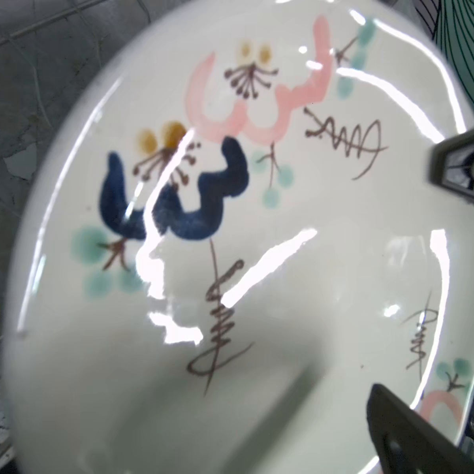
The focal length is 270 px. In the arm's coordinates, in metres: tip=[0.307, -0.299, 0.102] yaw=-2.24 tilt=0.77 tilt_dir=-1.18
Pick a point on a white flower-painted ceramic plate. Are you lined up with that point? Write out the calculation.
White flower-painted ceramic plate: at (248, 265)
Going straight down, the gripper lands at: (219, 384)
Error right in the image ≈ 0.005 m
Error up in the image ≈ 0.044 m
Image right, in the arm's axes = (cos(yaw), sin(yaw)) = (cos(-2.24), sin(-2.24)) = (-0.620, -0.784)
Image up, in the arm's axes = (-sin(yaw), cos(yaw)) = (0.784, -0.620)
Move = error right × image right + error up × image up = 0.005 × (-0.620, -0.784) + 0.044 × (0.784, -0.620) = (0.031, -0.031) m
Goal = tip + move = (0.307, -0.299) + (0.031, -0.031) = (0.338, -0.330) m
Distance to move = √(0.031² + (-0.031)²) = 0.044 m
Lined up (within 0.02 m)? 0.044 ≥ 0.02, so no
